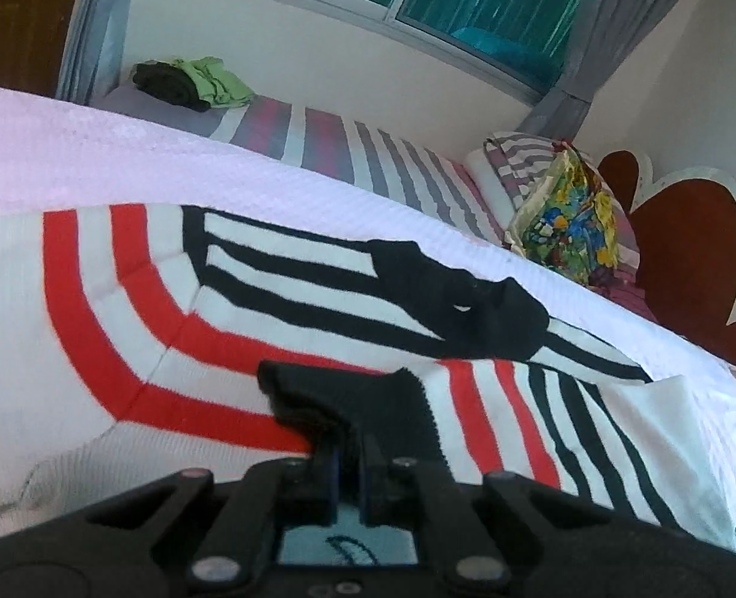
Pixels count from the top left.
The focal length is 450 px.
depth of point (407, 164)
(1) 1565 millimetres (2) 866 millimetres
1
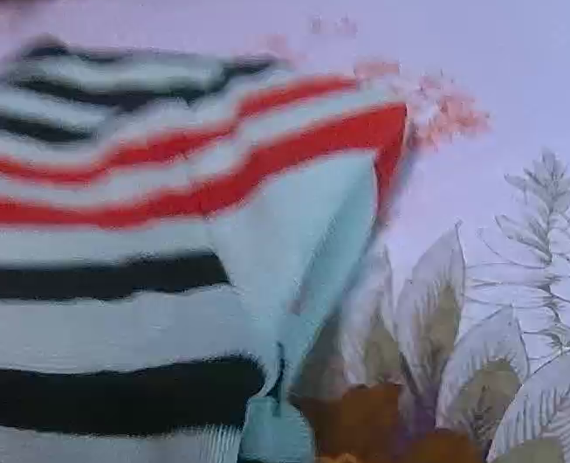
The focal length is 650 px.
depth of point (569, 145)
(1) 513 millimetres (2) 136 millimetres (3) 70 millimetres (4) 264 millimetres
4
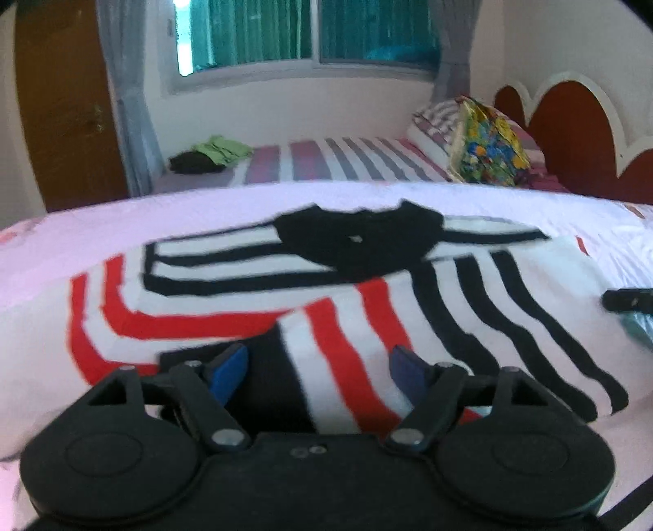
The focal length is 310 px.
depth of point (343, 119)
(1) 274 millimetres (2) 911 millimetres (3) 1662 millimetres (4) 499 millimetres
3
